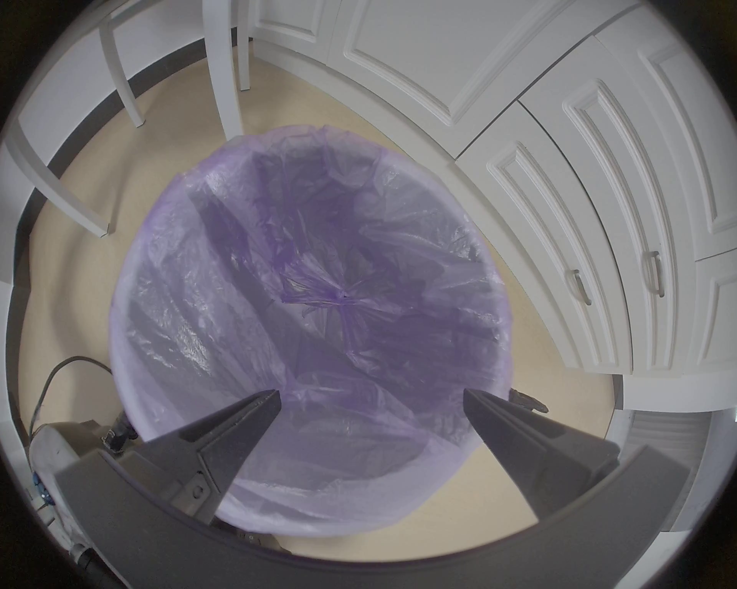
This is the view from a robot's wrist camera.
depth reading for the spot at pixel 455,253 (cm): 12.9
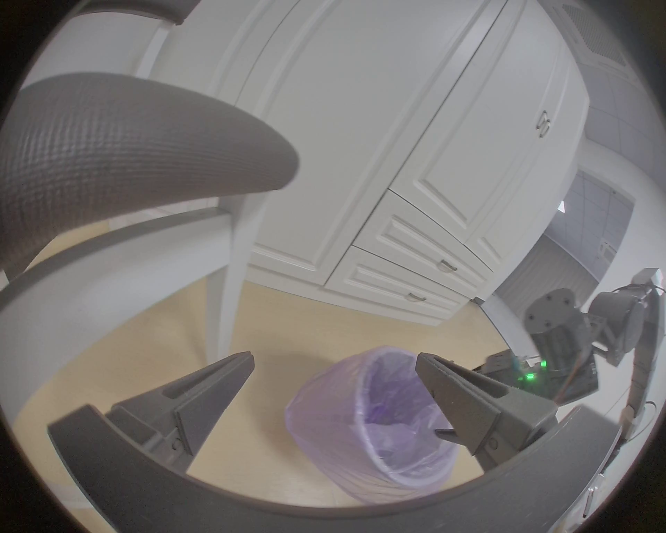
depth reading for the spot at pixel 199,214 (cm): 8.7
